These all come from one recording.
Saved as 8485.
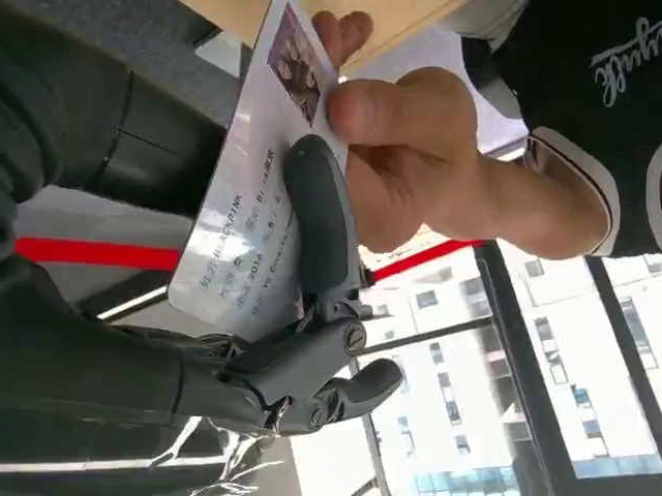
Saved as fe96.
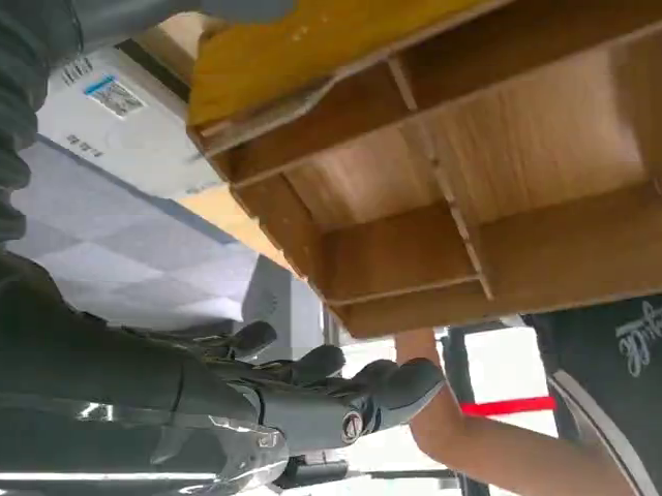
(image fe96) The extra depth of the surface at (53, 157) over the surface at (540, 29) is one hundred thirty-four centimetres.
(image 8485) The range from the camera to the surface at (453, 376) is three hundred thirty-eight centimetres.
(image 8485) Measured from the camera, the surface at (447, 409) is three hundred thirty-six centimetres away.
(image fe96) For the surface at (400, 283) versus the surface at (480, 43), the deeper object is the surface at (400, 283).
